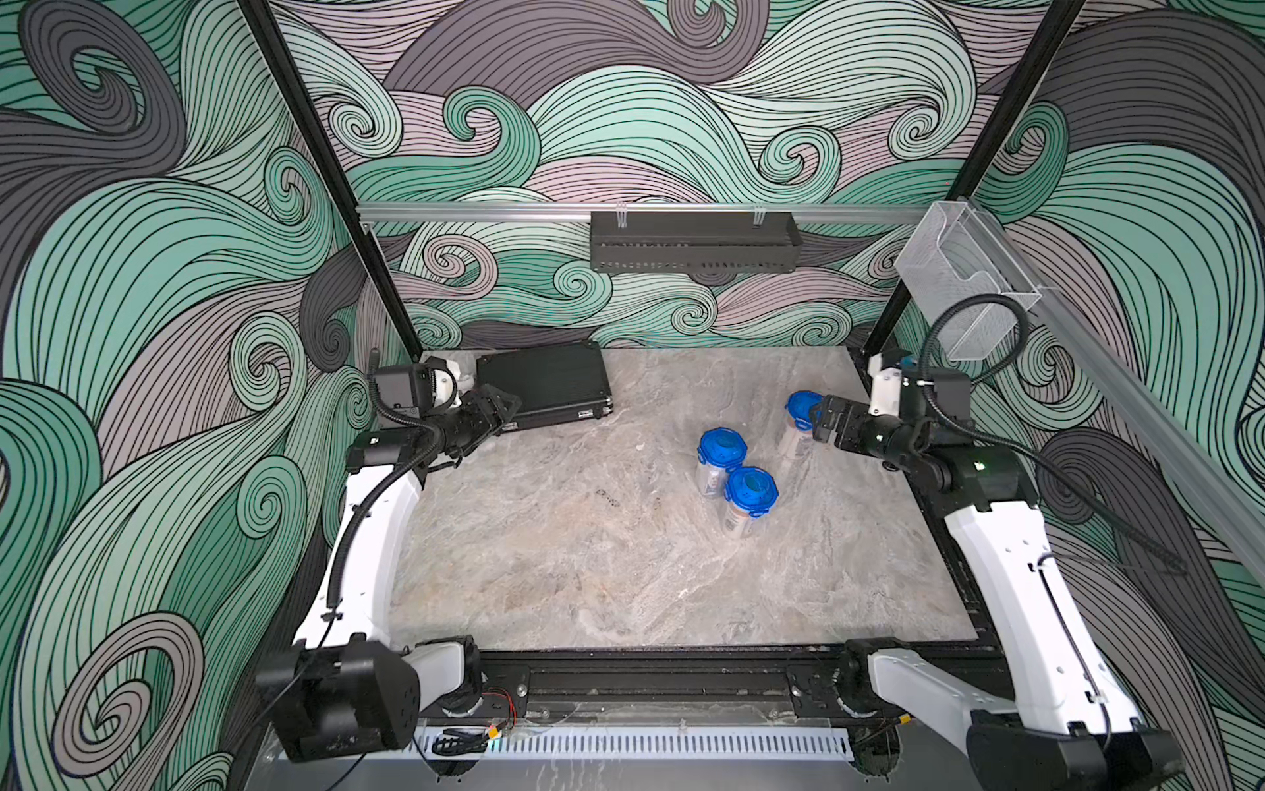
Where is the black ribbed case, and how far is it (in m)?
(561, 383), 1.134 m
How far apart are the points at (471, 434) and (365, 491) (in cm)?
20.3
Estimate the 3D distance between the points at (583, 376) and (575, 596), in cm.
47.7
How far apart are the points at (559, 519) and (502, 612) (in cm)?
19.1
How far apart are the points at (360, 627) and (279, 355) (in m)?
0.577
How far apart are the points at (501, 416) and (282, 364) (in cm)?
41.2
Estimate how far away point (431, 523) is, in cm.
93.5
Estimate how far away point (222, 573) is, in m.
0.678
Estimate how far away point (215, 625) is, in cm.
66.4
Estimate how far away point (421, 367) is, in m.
0.607
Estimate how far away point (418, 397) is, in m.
0.600
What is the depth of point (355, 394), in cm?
101.1
